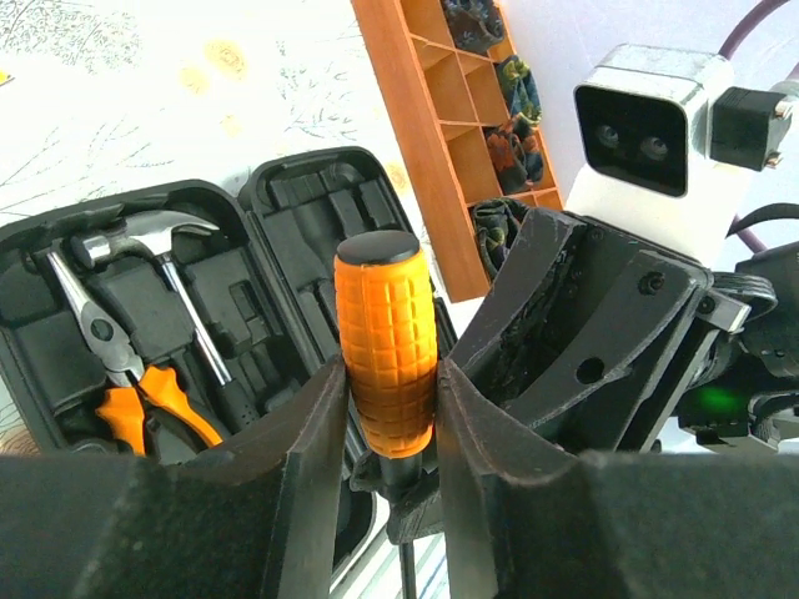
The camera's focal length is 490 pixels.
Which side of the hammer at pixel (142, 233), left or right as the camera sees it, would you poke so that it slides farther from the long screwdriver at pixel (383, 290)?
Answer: right
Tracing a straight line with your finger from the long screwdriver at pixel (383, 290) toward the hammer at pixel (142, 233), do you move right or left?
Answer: left
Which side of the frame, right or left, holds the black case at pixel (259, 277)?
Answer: left
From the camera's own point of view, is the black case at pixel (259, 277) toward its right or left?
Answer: left
